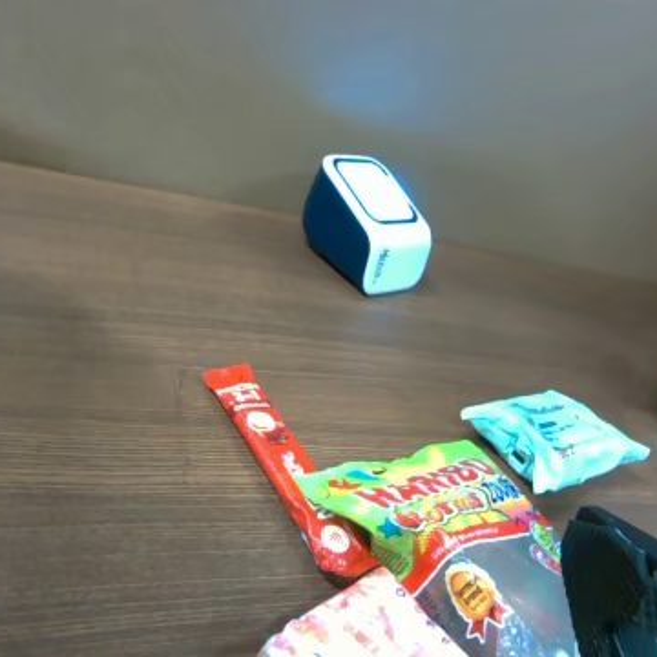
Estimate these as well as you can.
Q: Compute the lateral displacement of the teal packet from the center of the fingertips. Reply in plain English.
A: Laterally, the teal packet lies away from the gripper tips by 18.6cm to the right.
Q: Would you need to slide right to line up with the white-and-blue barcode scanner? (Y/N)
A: Y
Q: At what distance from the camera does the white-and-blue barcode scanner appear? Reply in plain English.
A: Relative to the camera, the white-and-blue barcode scanner sits at a depth of 51.9cm.
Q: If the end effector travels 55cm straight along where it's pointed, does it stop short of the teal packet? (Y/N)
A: N
